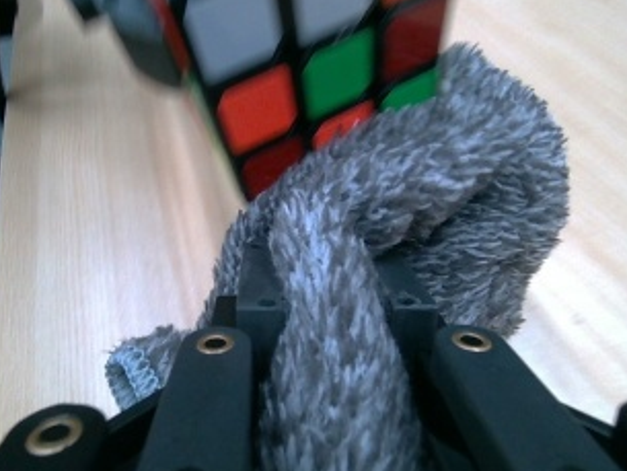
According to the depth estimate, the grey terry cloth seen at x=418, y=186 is 8.9 cm from the camera.
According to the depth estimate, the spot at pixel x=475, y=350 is 7.0 cm from the camera.
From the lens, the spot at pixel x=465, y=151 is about 9.2 cm away.
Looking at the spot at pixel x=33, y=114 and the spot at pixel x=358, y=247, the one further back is the spot at pixel x=33, y=114.
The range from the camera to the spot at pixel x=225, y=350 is 6.8 cm.
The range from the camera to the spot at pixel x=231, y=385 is 6.0 cm.
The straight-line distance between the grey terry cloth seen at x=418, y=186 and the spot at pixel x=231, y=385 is 5.2 cm.
